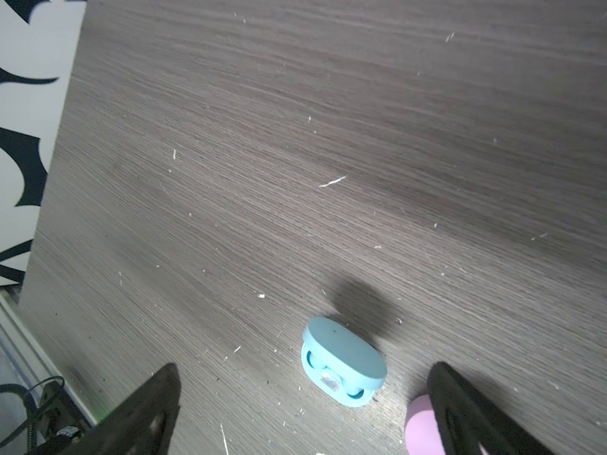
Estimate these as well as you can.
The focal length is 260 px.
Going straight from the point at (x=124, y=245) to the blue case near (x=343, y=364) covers 0.302 m.
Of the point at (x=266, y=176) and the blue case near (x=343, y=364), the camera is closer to the blue case near (x=343, y=364).
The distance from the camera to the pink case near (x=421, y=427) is 0.160 m.
